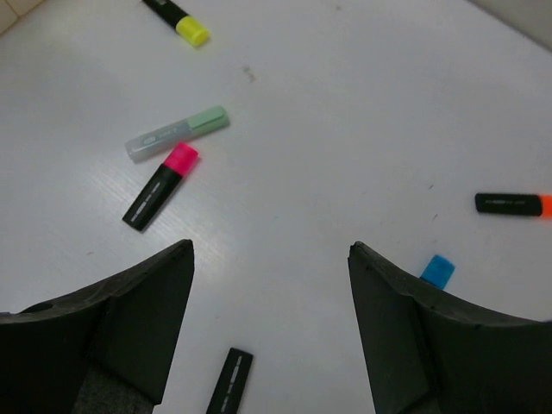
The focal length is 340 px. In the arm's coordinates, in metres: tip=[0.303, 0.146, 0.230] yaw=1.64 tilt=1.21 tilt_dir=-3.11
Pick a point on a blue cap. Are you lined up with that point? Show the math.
Blue cap: at (438, 271)
Where the gripper would land if lowered vertically: (257, 291)
Error right in the picture ≈ 0.191 m
Error up in the picture ≈ 0.023 m
Picture right, in the arm's axes = (cos(yaw), sin(yaw)) = (cos(1.64), sin(1.64)) = (-0.069, 0.998)
Picture up, in the arm's axes = (-sin(yaw), cos(yaw)) = (-0.998, -0.069)
Move = error right * picture right + error up * picture up = 0.191 * (-0.069, 0.998) + 0.023 * (-0.998, -0.069) = (-0.036, 0.189) m
New position = tip + move = (0.303, 0.146) + (-0.036, 0.189) = (0.267, 0.335) m
Distance to move = sqrt((-0.036)^2 + 0.189^2) = 0.192 m
Lined up (within 0.02 m)? 0.192 >= 0.02, so no
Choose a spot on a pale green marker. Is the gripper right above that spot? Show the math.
Pale green marker: at (176, 134)
Where the gripper would land if lowered vertically: (257, 291)
Error right in the picture ≈ -0.097 m
Error up in the picture ≈ 0.167 m
Picture right, in the arm's axes = (cos(yaw), sin(yaw)) = (cos(1.64), sin(1.64)) = (-0.069, 0.998)
Picture up, in the arm's axes = (-sin(yaw), cos(yaw)) = (-0.998, -0.069)
Move = error right * picture right + error up * picture up = -0.097 * (-0.069, 0.998) + 0.167 * (-0.998, -0.069) = (-0.160, -0.108) m
New position = tip + move = (0.303, 0.146) + (-0.160, -0.108) = (0.143, 0.038) m
Distance to move = sqrt((-0.160)^2 + (-0.108)^2) = 0.193 m
Lined up (within 0.02 m)? 0.193 >= 0.02, so no
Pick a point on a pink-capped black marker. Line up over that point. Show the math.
Pink-capped black marker: at (159, 185)
Where the gripper would land if lowered vertically: (257, 291)
Error right in the picture ≈ -0.107 m
Error up in the picture ≈ 0.105 m
Picture right, in the arm's axes = (cos(yaw), sin(yaw)) = (cos(1.64), sin(1.64)) = (-0.069, 0.998)
Picture up, in the arm's axes = (-sin(yaw), cos(yaw)) = (-0.998, -0.069)
Move = error right * picture right + error up * picture up = -0.107 * (-0.069, 0.998) + 0.105 * (-0.998, -0.069) = (-0.097, -0.114) m
New position = tip + move = (0.303, 0.146) + (-0.097, -0.114) = (0.206, 0.032) m
Distance to move = sqrt((-0.097)^2 + (-0.114)^2) = 0.150 m
Lined up already (within 0.02 m)? 0.150 >= 0.02, so no
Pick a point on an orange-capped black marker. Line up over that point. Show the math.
Orange-capped black marker: at (512, 204)
Where the gripper would land if lowered vertically: (257, 291)
Error right in the picture ≈ 0.293 m
Error up in the picture ≈ 0.101 m
Picture right, in the arm's axes = (cos(yaw), sin(yaw)) = (cos(1.64), sin(1.64)) = (-0.069, 0.998)
Picture up, in the arm's axes = (-sin(yaw), cos(yaw)) = (-0.998, -0.069)
Move = error right * picture right + error up * picture up = 0.293 * (-0.069, 0.998) + 0.101 * (-0.998, -0.069) = (-0.121, 0.285) m
New position = tip + move = (0.303, 0.146) + (-0.121, 0.285) = (0.182, 0.431) m
Distance to move = sqrt((-0.121)^2 + 0.285^2) = 0.310 m
Lined up already (within 0.02 m)? 0.310 >= 0.02, so no
